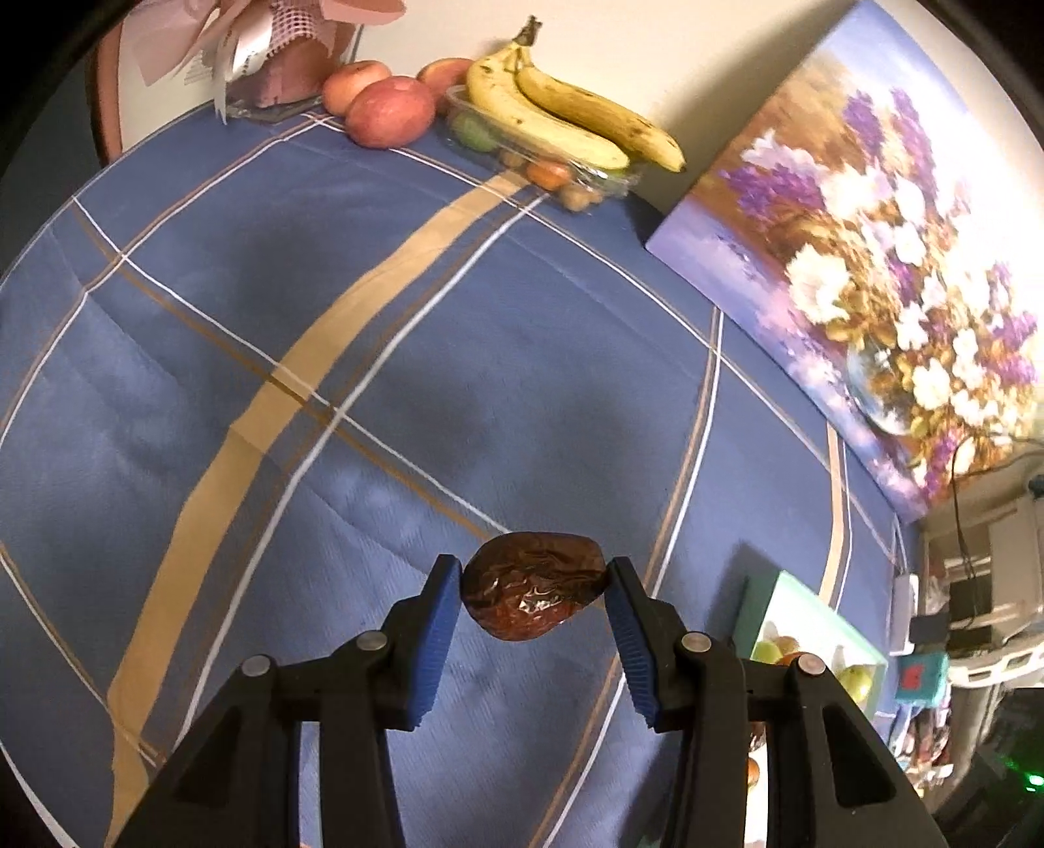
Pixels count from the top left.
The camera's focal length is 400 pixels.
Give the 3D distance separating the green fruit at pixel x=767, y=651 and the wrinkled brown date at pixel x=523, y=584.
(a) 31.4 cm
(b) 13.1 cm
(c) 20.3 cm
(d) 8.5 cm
(c)
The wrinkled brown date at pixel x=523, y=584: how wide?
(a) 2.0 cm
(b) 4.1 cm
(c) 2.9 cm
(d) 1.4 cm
(b)
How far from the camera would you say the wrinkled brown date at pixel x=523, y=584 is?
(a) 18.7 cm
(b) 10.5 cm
(b)
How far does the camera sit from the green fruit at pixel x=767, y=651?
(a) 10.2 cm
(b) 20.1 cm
(b)
